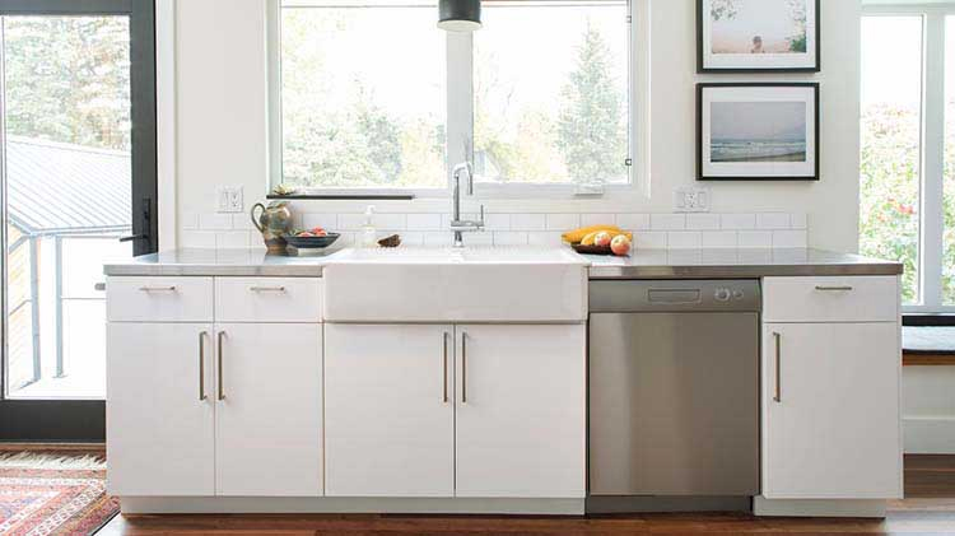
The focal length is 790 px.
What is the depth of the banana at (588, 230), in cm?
318.9
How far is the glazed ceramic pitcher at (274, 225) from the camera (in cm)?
314.5
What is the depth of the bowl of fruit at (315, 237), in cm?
302.1
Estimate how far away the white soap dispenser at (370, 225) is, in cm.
328.1
